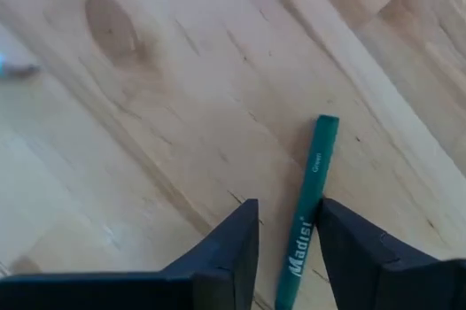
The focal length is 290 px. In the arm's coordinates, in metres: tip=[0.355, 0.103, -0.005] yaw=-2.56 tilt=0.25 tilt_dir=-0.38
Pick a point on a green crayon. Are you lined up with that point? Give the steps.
Green crayon: at (308, 204)
Going straight down, the gripper lands at: (287, 209)
Gap right in the picture: about 0.008 m
Gap up in the picture: about 0.005 m
Picture right, in the arm's axes = (cos(yaw), sin(yaw)) = (cos(-2.56), sin(-2.56)) = (-0.836, -0.549)
Picture up, in the arm's axes = (-sin(yaw), cos(yaw)) = (0.549, -0.836)
Move = gap right * picture right + gap up * picture up = 0.008 * (-0.836, -0.549) + 0.005 * (0.549, -0.836) = (-0.004, -0.009) m
Target = tip + move = (0.355, 0.103) + (-0.004, -0.009) = (0.351, 0.094) m
Distance to move = sqrt((-0.004)^2 + (-0.009)^2) = 0.010 m
Lined up (within 0.02 m)? 0.010 < 0.02, so yes
